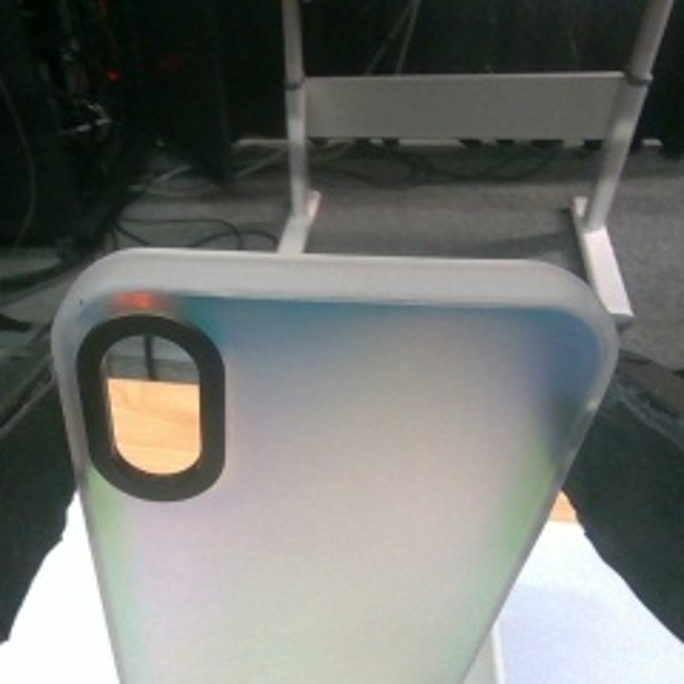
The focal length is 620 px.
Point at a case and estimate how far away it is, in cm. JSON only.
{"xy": [309, 562], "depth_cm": 9.0}
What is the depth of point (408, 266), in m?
0.069
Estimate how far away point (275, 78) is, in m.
1.860
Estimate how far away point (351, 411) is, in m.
0.076
